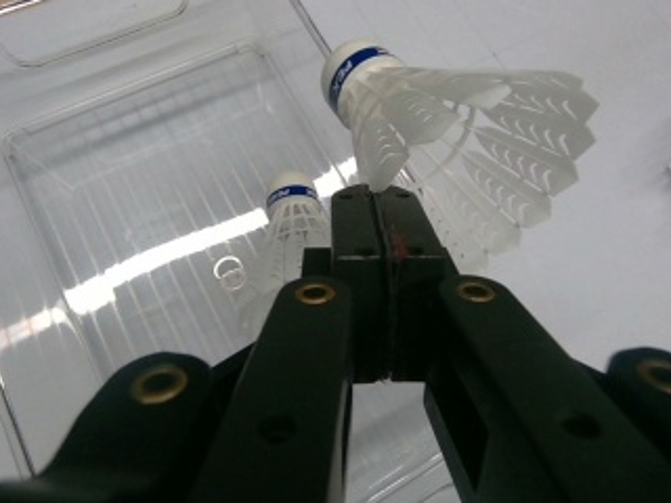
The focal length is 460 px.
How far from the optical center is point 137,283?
229 mm

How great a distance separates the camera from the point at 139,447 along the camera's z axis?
52mm

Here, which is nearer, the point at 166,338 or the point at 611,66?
the point at 166,338

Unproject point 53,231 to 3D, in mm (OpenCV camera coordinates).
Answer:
(-143, -10, 234)

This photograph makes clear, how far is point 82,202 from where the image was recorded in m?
0.239

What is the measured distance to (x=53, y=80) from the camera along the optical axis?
0.258m

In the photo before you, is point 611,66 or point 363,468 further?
point 611,66

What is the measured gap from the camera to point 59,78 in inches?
10.17

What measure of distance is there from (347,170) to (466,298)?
0.600 feet

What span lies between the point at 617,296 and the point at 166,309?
23.6cm

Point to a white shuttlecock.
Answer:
(458, 116)

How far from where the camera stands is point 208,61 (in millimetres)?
267

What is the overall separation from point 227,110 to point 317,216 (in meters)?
0.098

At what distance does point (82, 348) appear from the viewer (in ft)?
0.717

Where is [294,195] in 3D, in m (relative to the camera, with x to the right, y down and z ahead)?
(-0.019, -0.026, 0.212)

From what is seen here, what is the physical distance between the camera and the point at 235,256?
23.5 cm

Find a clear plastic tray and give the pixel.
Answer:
(112, 158)

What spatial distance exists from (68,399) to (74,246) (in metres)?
0.074
